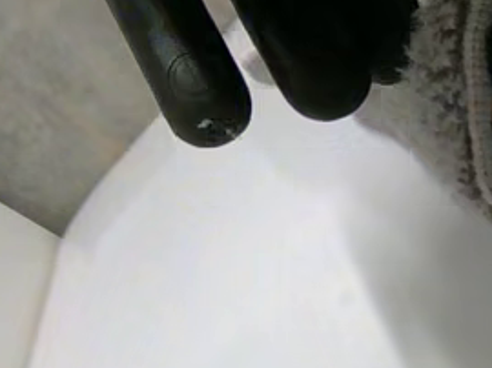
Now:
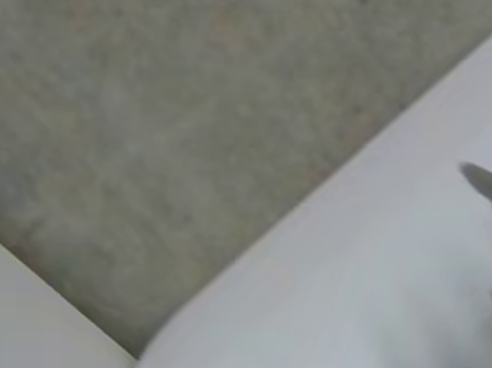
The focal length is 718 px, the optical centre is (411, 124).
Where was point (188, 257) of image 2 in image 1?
[97, 130]
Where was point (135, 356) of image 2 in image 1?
[59, 234]
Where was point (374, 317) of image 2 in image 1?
[263, 132]
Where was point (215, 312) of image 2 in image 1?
[128, 175]
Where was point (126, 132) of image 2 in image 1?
[3, 5]
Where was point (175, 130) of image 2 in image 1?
out of view
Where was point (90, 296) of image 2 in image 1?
[1, 181]
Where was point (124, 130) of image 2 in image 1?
[1, 4]
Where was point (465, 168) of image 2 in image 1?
out of view
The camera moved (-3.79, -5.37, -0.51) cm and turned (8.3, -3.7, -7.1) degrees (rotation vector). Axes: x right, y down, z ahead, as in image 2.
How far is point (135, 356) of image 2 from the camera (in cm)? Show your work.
Same point in image 1: (59, 234)
Lens distortion: small
Without the rotation = (59, 234) rotated by (-8.3, 3.7, 7.1) degrees = (89, 296)
Parallax in y = 296 − 356 = -60 px
Pixels from centre = 296 − 124 = 172 px
Depth = (focal length × move down − pixels from centre × move ahead) ÷ parallax = (718 × (-5.37) − 172 × (-0.51)) ÷ (-60) = (-3855.66 − (-87.72)) ÷ (-60) = -3767.94 ÷ (-60) = 62.8 cm
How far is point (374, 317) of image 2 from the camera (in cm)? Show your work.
Same point in image 1: (263, 132)
Lens distortion: small
Without the rotation = (263, 132) rotated by (-8.3, 3.7, 7.1) degrees = (303, 220)
Parallax in y = 220 − 317 = -97 px
Pixels from centre = 220 − 124 = 96 px
Depth = (focal length × move down − pixels from centre × move ahead) ÷ parallax = (718 × (-5.37) − 96 × (-0.51)) ÷ (-97) = (-3855.66 − (-48.96)) ÷ (-97) = -3806.7 ÷ (-97) = 39.2 cm
